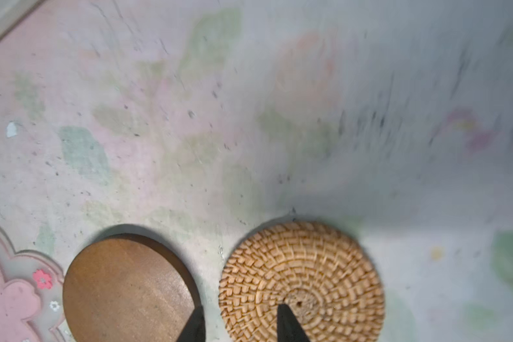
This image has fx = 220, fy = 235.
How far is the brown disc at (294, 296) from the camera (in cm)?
13.6
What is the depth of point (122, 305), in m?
0.161
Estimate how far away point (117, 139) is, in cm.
15.6
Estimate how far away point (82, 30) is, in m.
0.148
